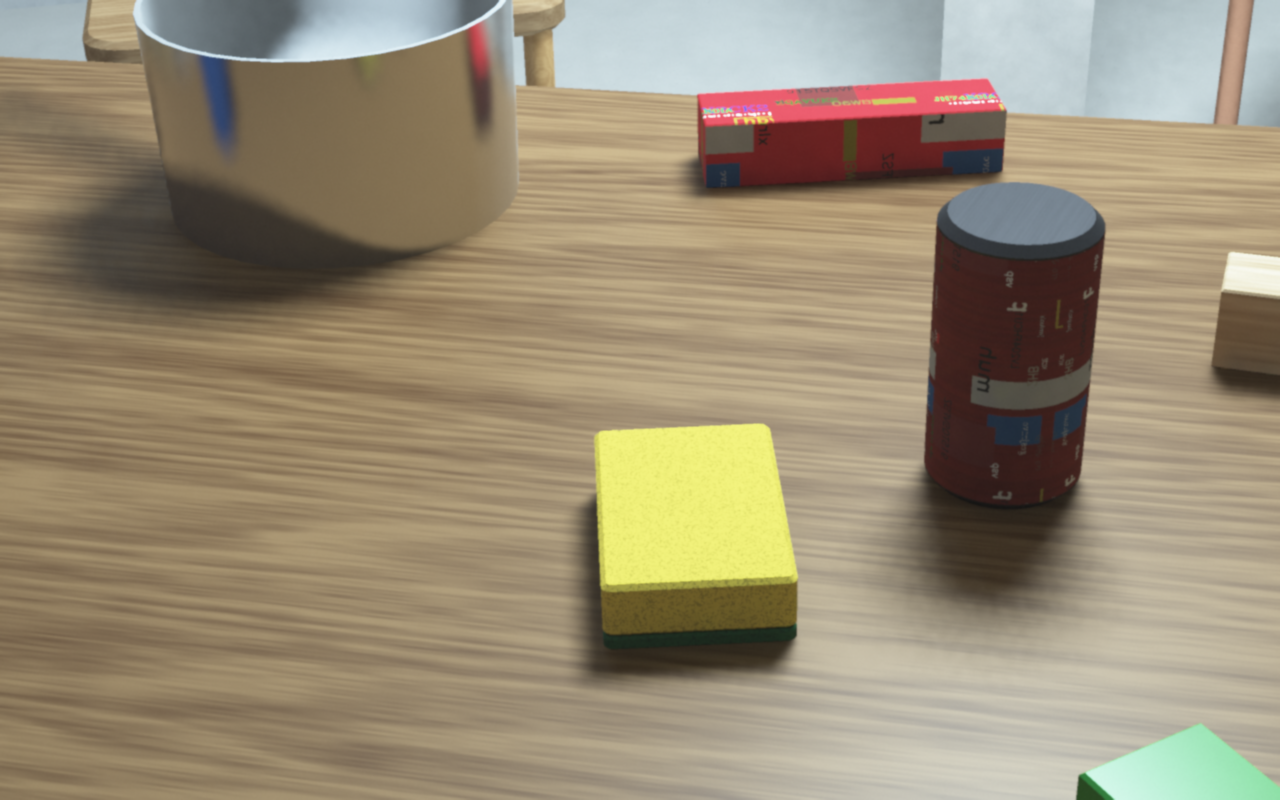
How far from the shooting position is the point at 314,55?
3.840 ft

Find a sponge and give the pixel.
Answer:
(693, 538)

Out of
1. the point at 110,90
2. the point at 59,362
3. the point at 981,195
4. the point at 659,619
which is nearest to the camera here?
the point at 659,619

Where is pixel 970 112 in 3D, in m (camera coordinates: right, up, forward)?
(0.182, 0.158, 1.092)

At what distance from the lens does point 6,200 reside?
3.665 ft

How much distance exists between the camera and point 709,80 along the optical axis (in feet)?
9.435

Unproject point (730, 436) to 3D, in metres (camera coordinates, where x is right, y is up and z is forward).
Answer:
(0.038, -0.015, 0.822)

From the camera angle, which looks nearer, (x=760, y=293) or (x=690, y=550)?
(x=690, y=550)

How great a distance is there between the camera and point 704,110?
43.41 inches

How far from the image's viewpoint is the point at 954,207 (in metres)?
0.791

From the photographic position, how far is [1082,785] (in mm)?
598

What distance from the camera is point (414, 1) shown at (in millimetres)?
1151

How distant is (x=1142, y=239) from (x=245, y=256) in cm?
46.9

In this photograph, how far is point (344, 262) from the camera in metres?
1.031

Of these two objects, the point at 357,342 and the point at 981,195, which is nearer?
the point at 981,195

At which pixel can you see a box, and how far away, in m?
(850,133), 1.093 m

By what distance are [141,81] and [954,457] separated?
67.7 cm

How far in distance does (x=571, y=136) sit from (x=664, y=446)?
1.314ft

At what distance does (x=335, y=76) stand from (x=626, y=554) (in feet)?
1.134
